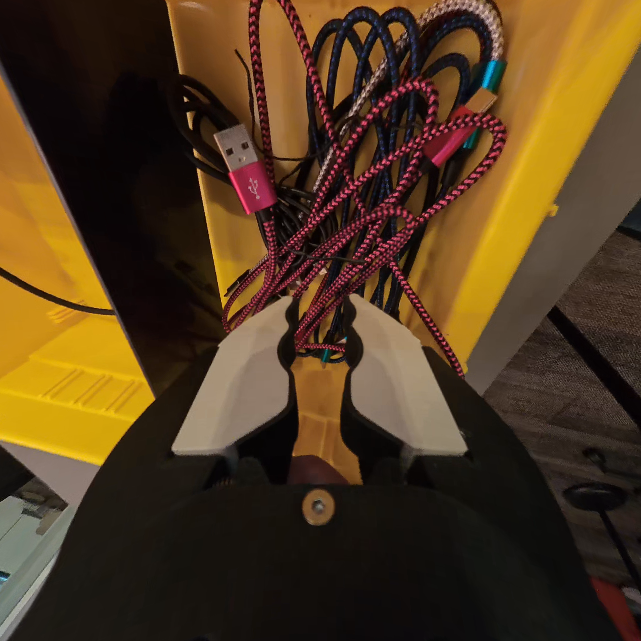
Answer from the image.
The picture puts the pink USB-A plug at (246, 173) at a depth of 0.111 metres.
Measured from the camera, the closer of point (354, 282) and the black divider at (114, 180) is the black divider at (114, 180).
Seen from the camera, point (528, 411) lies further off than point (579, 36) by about 1.080 metres.
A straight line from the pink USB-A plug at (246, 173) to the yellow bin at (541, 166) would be 0.102 metres long.
